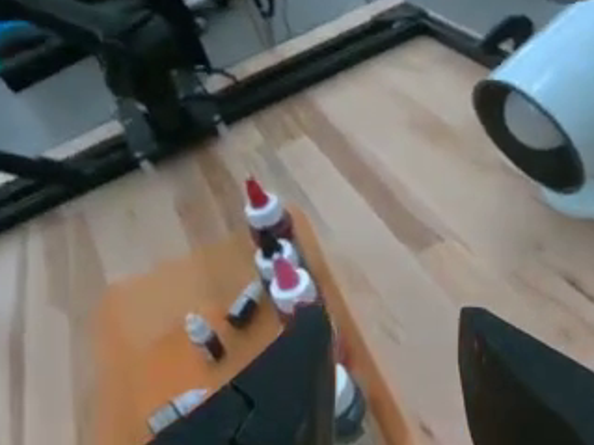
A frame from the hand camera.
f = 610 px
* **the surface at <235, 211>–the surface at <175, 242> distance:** 7.0 cm
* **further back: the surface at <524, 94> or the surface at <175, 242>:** the surface at <175, 242>
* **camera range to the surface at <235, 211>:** 65.1 cm
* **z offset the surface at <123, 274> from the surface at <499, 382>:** 54.8 cm
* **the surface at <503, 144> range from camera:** 47.9 cm
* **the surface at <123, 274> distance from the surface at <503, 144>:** 39.2 cm
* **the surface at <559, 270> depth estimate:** 45.2 cm
